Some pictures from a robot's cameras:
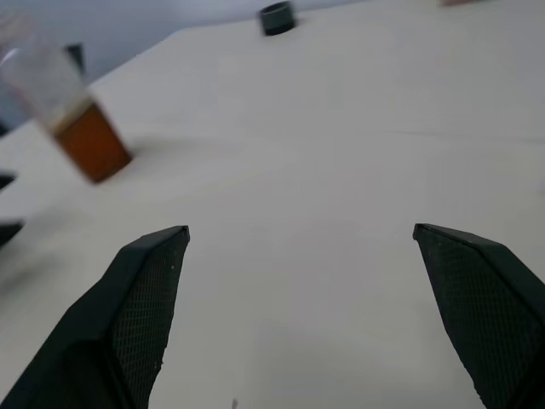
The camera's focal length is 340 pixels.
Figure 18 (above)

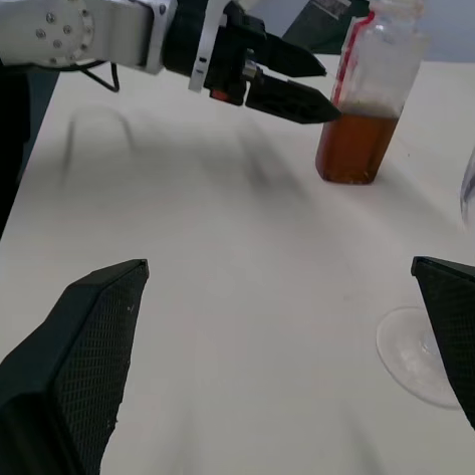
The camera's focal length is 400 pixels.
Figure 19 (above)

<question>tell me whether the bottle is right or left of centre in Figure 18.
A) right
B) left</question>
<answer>B</answer>
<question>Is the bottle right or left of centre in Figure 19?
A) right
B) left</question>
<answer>A</answer>
